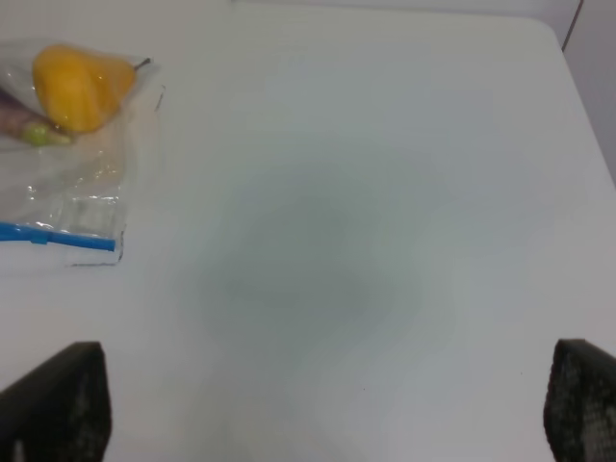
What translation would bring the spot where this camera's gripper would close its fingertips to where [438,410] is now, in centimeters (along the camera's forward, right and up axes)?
(26.9, 8.4, -8.7)

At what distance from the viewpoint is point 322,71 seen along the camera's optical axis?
2.108 feet

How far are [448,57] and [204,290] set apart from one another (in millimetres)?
402

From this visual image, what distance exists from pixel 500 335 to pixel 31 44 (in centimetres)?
59.2

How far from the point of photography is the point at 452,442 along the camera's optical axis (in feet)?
1.231

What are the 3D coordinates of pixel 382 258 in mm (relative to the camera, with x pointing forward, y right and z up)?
(472, 63, -20)

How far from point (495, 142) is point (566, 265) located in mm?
151

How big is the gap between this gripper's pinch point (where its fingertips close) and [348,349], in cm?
30.4

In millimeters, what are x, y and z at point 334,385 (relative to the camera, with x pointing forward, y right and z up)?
(400, 20, -104)

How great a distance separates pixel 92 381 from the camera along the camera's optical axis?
0.112 meters

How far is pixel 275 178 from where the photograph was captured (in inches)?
20.94

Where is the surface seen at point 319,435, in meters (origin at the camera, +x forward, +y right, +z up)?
(0.378, 0.009, -0.130)

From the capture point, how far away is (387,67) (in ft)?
2.125

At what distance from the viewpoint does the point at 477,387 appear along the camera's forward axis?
400 millimetres

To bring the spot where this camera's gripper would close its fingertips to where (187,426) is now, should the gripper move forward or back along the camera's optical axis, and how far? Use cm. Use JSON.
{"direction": "forward", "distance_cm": 26.1}

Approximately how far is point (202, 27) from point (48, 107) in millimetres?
251

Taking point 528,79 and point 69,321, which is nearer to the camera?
point 69,321

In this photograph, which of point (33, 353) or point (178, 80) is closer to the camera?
point (33, 353)

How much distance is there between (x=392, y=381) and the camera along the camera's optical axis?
402 mm

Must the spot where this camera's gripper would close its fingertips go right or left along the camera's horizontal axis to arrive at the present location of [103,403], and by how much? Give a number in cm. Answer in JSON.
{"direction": "left", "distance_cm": 4.6}

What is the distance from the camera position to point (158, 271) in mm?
462

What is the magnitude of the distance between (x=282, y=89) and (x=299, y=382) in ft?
1.107

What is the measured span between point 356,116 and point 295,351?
275mm

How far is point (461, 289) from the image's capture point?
45.3 cm

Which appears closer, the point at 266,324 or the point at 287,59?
the point at 266,324
